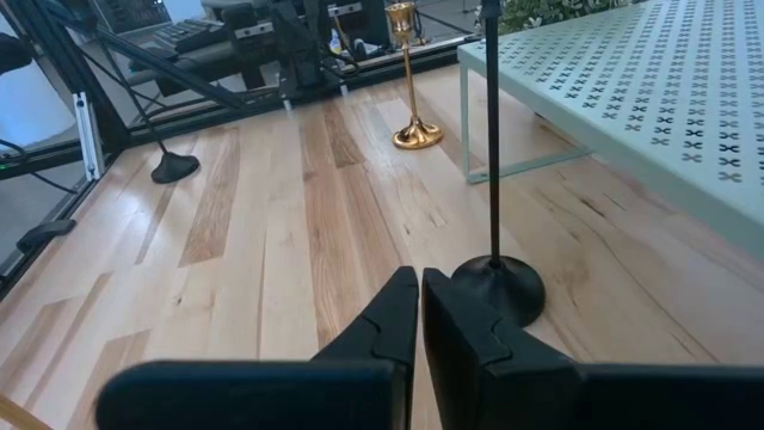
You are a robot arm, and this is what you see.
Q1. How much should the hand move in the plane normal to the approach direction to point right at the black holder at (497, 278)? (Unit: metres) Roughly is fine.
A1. right: 0.07; down: 0.08

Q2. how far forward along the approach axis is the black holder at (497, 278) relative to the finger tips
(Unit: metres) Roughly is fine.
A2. 0.14

